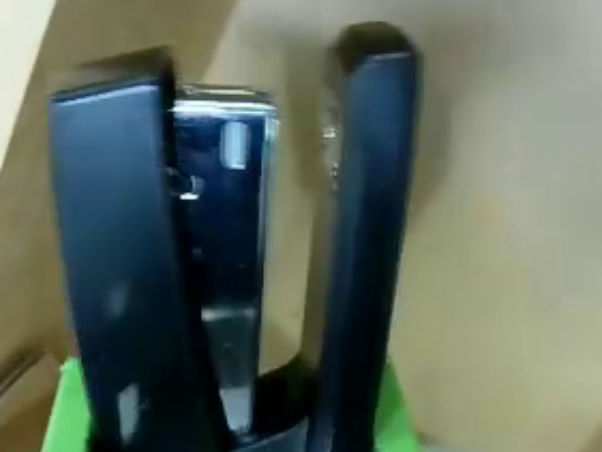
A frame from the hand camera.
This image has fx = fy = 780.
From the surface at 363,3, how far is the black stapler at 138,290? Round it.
5 inches
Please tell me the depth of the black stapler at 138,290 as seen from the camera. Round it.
4 inches
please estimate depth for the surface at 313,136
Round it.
9 inches
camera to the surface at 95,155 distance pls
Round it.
4 inches
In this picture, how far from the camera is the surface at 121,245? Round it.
4 inches
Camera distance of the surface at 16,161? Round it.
6 inches
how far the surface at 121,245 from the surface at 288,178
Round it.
5 inches
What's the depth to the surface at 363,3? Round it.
8 inches
